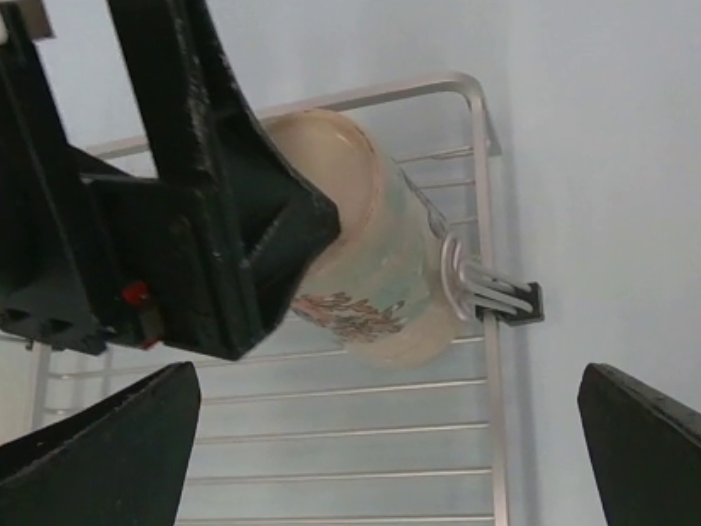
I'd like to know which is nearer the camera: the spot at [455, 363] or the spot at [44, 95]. The spot at [44, 95].
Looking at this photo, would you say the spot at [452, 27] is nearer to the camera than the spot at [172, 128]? No.
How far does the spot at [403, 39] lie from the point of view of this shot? About 49.3 centimeters.
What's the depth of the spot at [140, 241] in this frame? About 17.7 centimeters.
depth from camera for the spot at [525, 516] About 35.9 centimeters.
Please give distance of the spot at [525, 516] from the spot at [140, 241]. About 28.0 centimeters.
